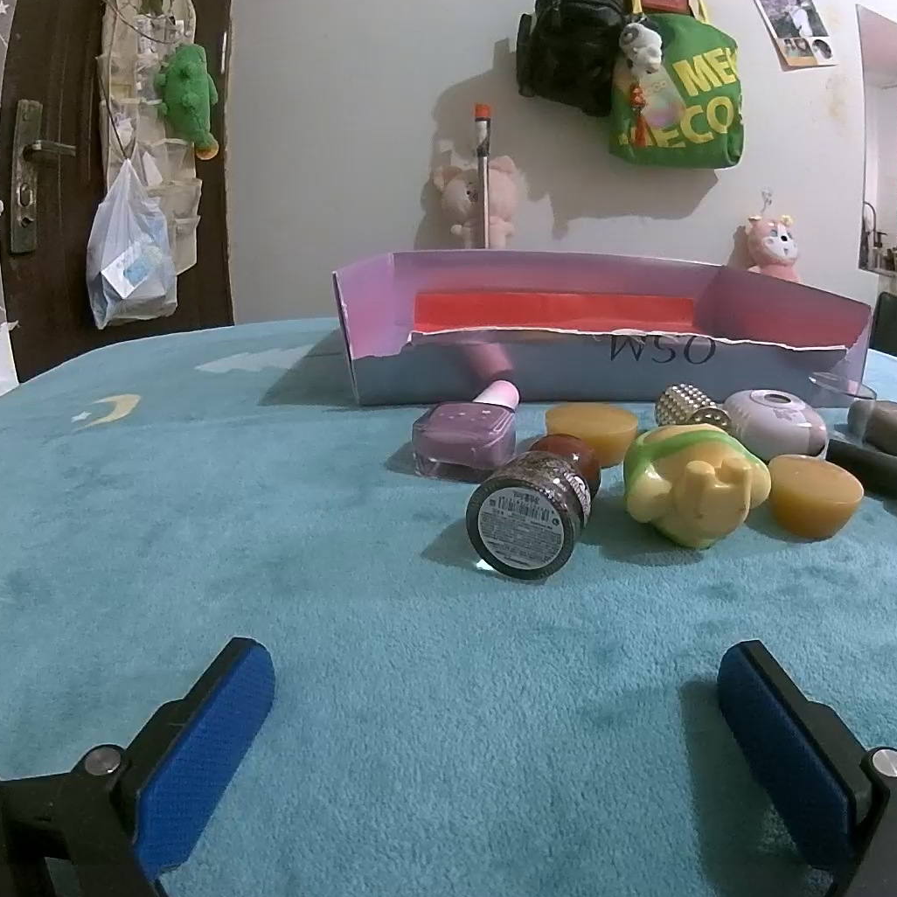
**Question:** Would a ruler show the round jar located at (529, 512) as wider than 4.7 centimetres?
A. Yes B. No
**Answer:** B

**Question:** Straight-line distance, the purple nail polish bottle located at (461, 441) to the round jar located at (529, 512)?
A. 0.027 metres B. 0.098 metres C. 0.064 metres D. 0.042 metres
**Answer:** C

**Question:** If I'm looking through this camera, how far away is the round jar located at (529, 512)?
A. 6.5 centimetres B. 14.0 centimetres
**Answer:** B

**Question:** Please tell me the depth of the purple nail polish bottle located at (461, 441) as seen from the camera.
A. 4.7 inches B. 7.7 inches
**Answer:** B

